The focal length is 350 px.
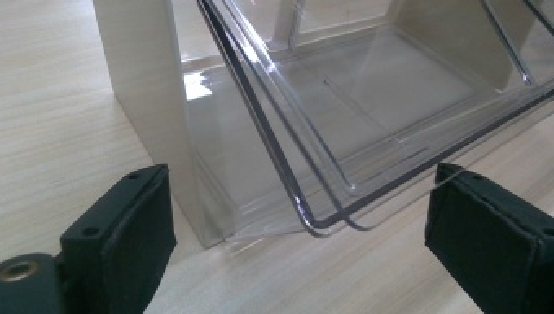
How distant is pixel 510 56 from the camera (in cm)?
28.2

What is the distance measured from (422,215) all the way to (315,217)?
0.431 ft

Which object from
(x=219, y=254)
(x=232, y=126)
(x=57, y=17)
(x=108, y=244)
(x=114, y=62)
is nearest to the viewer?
(x=108, y=244)

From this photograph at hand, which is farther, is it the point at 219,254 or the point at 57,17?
the point at 57,17

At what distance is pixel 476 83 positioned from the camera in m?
0.29

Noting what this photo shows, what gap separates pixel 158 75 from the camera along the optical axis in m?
0.13

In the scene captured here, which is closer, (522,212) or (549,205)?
(522,212)

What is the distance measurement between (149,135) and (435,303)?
0.523 feet

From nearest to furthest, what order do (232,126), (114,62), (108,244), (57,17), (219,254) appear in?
(108,244)
(219,254)
(114,62)
(232,126)
(57,17)

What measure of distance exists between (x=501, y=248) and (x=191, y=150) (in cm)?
10.0

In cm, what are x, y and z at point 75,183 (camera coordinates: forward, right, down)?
(17.4, -10.2, 1.3)

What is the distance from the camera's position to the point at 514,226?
70 millimetres

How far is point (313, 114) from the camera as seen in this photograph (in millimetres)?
235

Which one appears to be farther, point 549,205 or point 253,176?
point 549,205

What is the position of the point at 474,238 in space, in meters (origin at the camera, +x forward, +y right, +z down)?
(0.080, 0.044, 0.018)

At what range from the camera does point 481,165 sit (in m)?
0.23

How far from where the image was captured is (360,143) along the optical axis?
22.4 centimetres

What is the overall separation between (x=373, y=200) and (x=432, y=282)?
3.94 inches

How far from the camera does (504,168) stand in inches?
9.22

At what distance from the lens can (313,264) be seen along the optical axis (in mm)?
167

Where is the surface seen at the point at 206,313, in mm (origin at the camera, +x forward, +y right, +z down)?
(144, -29, 65)

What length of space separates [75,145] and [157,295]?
0.10 meters

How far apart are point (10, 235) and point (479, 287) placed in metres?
0.18
